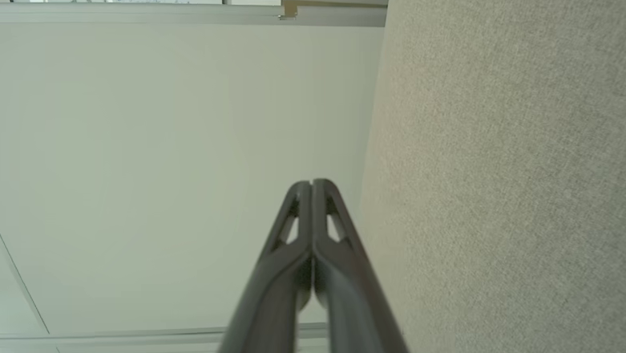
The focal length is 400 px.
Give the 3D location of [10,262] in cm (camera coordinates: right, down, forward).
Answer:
(-85.2, 24.5, 108.3)

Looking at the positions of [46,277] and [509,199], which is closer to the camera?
[509,199]

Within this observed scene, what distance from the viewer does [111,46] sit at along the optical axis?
78.9 centimetres

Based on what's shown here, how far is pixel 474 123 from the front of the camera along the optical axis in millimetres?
279

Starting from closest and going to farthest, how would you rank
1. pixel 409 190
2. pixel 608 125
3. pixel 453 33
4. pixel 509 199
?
pixel 608 125
pixel 509 199
pixel 453 33
pixel 409 190

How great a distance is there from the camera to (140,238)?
108.1 cm

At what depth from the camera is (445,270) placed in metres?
0.331

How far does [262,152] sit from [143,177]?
0.305m

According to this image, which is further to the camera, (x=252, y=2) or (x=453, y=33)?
(x=252, y=2)

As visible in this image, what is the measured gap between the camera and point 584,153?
0.195 m

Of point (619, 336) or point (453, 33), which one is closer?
point (619, 336)

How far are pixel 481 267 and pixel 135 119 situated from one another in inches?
32.22

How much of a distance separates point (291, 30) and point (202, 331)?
1.009m

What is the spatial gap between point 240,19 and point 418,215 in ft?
1.946

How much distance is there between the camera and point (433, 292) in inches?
14.00

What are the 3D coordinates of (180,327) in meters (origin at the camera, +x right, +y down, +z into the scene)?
(-0.432, 0.497, 1.302)

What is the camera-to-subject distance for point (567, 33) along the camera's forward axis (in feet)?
0.643

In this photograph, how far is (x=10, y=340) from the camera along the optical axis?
4.045 ft

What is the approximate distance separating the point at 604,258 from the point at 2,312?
4.967ft

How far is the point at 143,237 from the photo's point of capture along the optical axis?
108.2cm

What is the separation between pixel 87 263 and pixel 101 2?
735mm

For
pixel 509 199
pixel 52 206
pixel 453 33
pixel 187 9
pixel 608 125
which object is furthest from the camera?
pixel 52 206

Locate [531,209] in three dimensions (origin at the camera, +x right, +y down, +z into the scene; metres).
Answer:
(0.127, 0.019, 0.231)
